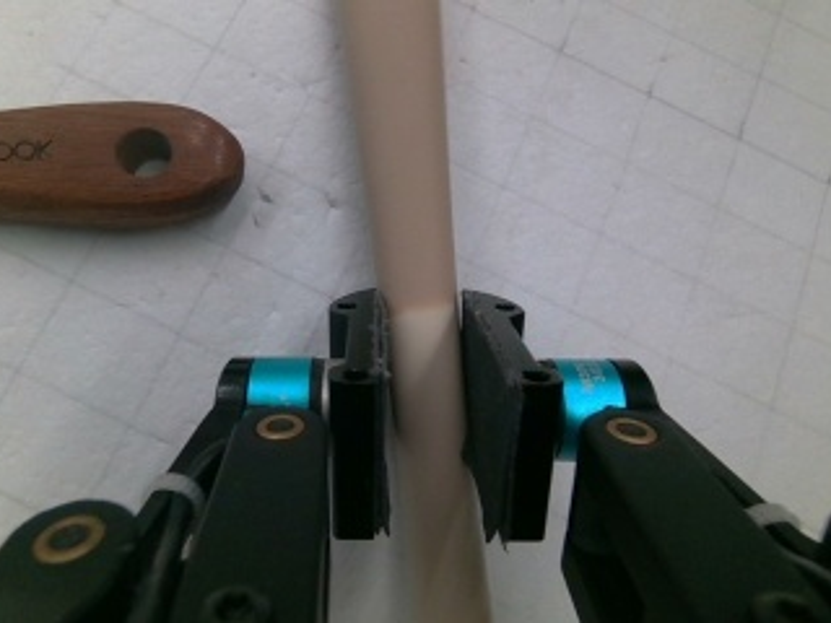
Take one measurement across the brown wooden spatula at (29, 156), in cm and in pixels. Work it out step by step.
Real span ≈ 2.0 cm
Endpoints: (29, 110), (29, 221)
Apparent span = 221 − 110 = 111 px
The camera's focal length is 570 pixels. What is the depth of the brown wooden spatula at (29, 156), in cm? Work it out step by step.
Depth = focal length × real span ÷ apparent span = 570 × 2.0 ÷ 111 = 10.3 cm
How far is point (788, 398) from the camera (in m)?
0.123
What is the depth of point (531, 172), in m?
0.127
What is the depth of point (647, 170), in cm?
13.0
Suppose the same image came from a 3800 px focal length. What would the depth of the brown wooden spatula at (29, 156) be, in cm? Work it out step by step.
Depth = focal length × real span ÷ apparent span = 3800 × 2.0 ÷ 111 = 68.5 cm
